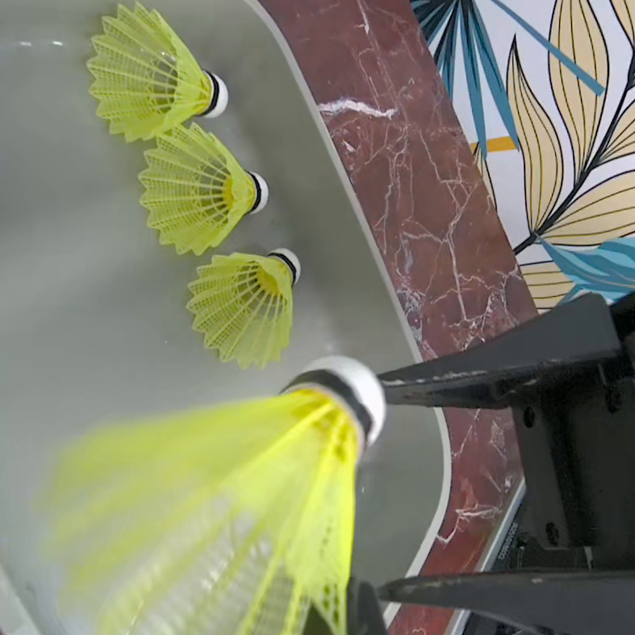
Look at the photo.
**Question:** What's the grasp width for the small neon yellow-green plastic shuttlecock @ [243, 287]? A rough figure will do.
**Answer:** ~6cm

